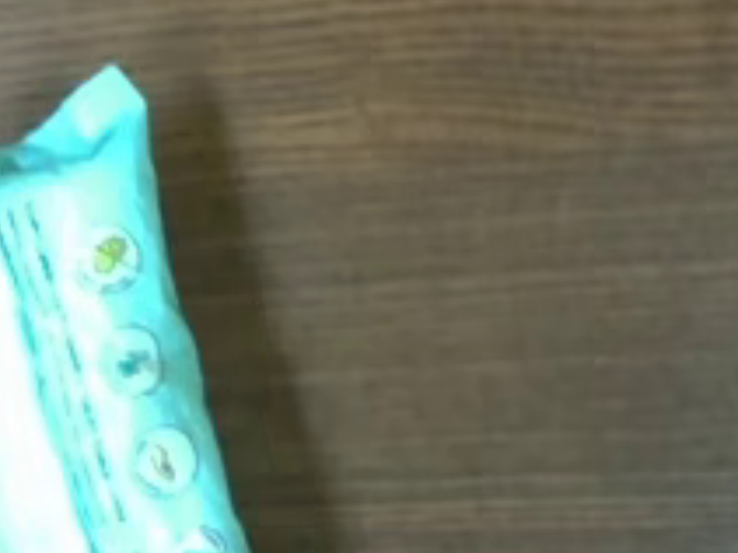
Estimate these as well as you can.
The surface at 19,120 appears at a camera distance of 23.1 cm.
The surface at 96,197 appears at a camera distance of 20.4 cm.
The surface at 697,295 appears at a camera distance of 23.5 cm.
The surface at 271,173 appears at a camera distance of 23.2 cm.
The surface at 620,519 appears at a camera distance of 23.9 cm.
The surface at 190,162 appears at a camera distance of 23.2 cm.
In camera coordinates, the surface at 232,89 has a depth of 23.1 cm.
